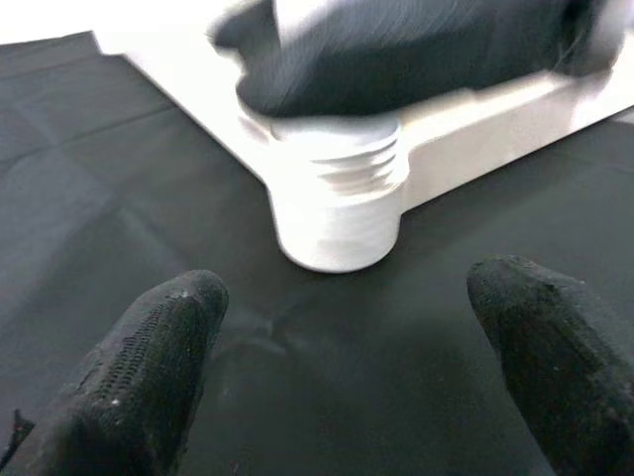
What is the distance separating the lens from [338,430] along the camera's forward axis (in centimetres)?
12.1

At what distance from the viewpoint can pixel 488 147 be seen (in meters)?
0.21

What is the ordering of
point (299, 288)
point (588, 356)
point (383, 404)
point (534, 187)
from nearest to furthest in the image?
1. point (588, 356)
2. point (383, 404)
3. point (299, 288)
4. point (534, 187)

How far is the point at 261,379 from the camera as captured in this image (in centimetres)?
13.6

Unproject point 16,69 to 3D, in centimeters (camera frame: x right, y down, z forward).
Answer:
(-34.3, -19.1, 45.0)

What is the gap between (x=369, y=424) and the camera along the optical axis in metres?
0.12

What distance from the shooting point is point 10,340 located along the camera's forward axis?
15.7 centimetres

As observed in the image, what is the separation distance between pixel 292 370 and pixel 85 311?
93 millimetres

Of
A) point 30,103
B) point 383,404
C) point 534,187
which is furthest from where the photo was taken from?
point 30,103

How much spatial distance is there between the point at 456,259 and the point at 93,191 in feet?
0.69

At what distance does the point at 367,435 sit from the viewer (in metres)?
0.12

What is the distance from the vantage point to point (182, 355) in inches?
2.86

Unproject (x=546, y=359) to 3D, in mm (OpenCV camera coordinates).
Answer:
(40, 21, 70)

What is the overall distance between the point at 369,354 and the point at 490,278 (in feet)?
0.20

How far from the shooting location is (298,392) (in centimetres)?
13.2

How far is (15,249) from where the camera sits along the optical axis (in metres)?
0.20

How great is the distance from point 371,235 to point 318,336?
43mm

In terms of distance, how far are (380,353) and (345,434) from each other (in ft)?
0.10

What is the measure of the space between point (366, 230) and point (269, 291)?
1.92 inches

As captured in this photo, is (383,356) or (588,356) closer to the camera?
(588,356)

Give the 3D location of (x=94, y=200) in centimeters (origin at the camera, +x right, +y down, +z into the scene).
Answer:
(-13.1, -2.2, 23.1)

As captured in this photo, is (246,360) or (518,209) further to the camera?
(518,209)
